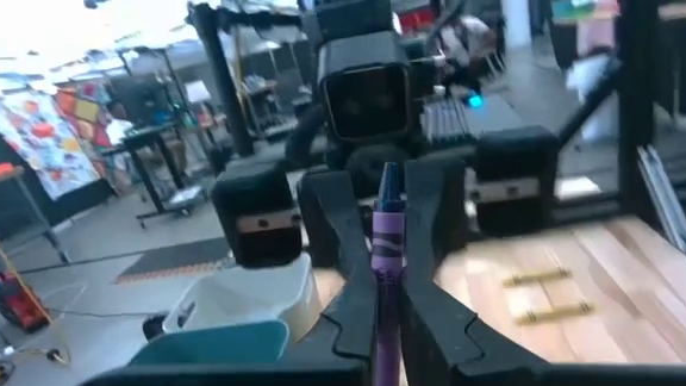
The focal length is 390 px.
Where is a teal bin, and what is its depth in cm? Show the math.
Pixel: (250, 343)
Edge pixels: (134, 358), (288, 339)
Apparent size = √((288 − 134)² + (358 − 339)²) = 155 px
Actual size ≈ 19.3 cm
Distance = focal length × actual size ÷ apparent size = 390 × 19.3 ÷ 155 = 48.6 cm
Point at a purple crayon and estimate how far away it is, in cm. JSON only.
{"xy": [388, 230], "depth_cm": 10.0}
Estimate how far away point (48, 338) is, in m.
2.532
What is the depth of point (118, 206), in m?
5.327
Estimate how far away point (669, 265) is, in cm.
47.8
